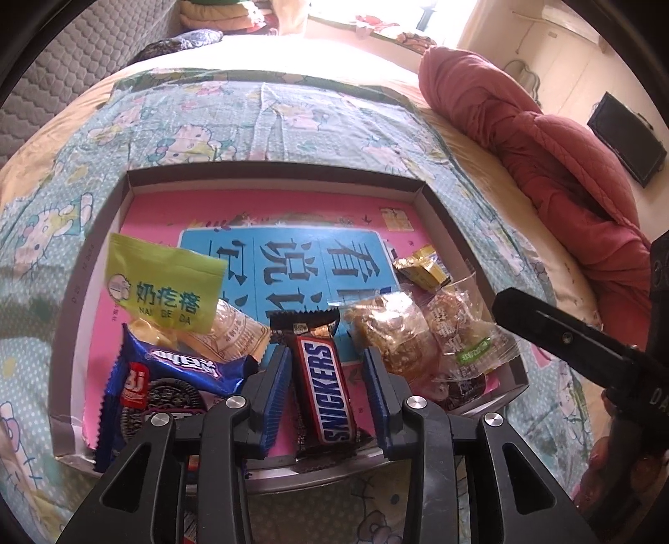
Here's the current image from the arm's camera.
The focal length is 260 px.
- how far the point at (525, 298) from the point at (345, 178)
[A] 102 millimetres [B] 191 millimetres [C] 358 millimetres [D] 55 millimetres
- [B] 191 millimetres
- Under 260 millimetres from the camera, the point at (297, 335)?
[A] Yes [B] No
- [A] Yes
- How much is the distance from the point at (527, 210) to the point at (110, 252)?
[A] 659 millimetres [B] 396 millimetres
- [A] 659 millimetres
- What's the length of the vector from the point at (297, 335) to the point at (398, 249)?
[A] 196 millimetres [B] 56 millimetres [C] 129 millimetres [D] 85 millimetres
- [C] 129 millimetres
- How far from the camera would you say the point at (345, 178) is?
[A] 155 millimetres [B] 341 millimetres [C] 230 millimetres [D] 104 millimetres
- [C] 230 millimetres
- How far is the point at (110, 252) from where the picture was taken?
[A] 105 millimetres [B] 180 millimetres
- [A] 105 millimetres
